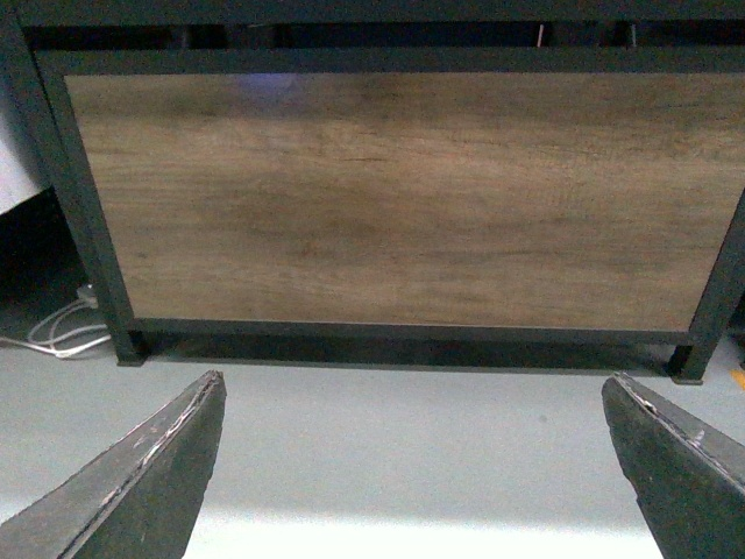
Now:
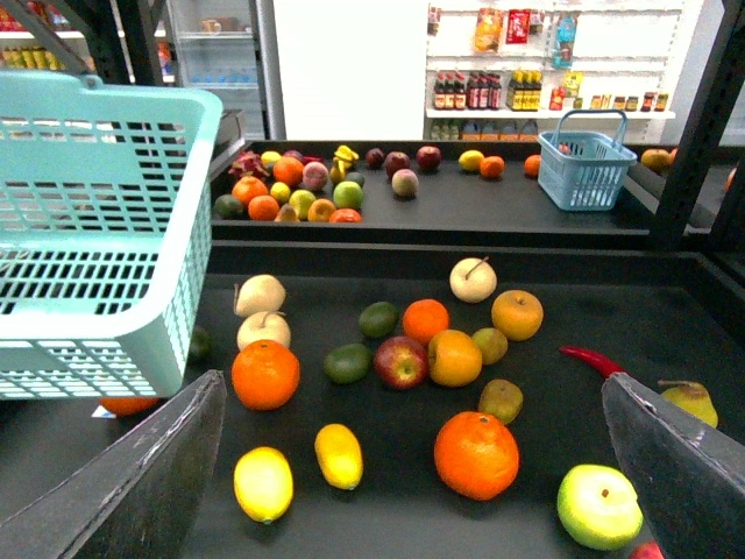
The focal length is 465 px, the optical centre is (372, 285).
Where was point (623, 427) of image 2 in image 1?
on the gripper
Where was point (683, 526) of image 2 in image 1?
on the gripper
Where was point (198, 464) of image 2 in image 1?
on the gripper
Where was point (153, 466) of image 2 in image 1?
on the gripper
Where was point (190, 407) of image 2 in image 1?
on the gripper
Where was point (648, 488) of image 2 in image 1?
on the gripper
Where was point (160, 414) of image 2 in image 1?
on the gripper
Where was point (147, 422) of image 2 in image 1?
on the gripper
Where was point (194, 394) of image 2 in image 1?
on the gripper
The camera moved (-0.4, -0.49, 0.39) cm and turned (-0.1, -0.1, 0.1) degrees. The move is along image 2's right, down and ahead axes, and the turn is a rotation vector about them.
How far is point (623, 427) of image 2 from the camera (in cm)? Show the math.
In image 1: it moves with the camera, so can't triangulate
Depth by eye ≈ 9.3 cm
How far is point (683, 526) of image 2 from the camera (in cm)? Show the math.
In image 1: it moves with the camera, so can't triangulate
Depth by eye ≈ 7.8 cm
